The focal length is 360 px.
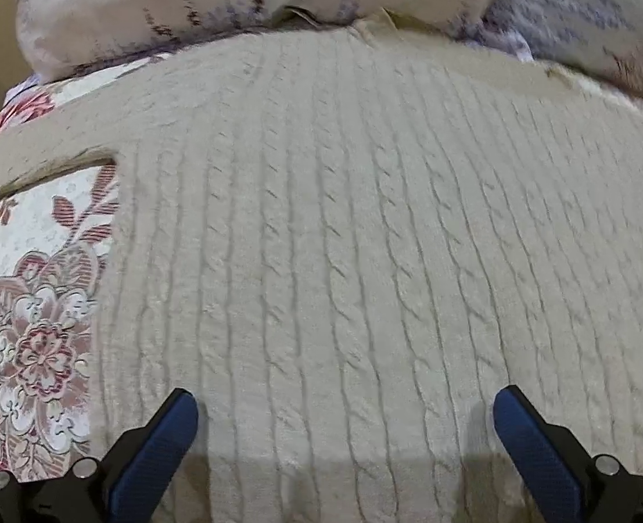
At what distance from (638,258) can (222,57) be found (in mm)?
327

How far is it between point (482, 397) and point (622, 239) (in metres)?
0.137

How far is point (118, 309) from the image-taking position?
0.438 feet

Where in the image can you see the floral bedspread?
(17, 343)

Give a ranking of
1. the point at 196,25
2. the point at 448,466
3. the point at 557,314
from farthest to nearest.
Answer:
1. the point at 196,25
2. the point at 557,314
3. the point at 448,466

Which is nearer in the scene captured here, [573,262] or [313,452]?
[313,452]

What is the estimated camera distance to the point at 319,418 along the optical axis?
113mm

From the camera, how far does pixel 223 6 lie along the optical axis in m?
0.267

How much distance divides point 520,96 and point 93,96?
1.168ft

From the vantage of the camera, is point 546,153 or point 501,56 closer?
point 546,153

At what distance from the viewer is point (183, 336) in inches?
5.05

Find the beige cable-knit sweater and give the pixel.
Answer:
(379, 273)

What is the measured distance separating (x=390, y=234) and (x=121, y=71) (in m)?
0.307

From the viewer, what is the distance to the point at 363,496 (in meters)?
0.098

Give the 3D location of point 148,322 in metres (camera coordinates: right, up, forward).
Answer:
(-0.070, -0.023, 0.131)

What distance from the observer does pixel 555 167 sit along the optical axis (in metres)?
0.182

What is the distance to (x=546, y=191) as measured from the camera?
0.170m

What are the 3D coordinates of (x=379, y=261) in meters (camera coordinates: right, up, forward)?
(0.024, 0.000, 0.145)

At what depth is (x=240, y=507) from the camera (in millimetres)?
96
